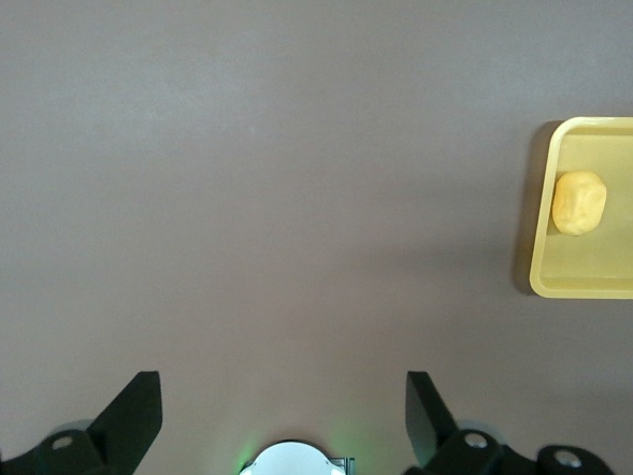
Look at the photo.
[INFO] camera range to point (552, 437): 0.69 m
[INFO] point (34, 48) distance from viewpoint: 0.57 m
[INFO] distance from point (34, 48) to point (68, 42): 0.05 m
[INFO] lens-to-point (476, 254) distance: 0.62 m
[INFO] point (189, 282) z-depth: 0.64 m
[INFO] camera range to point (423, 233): 0.62 m
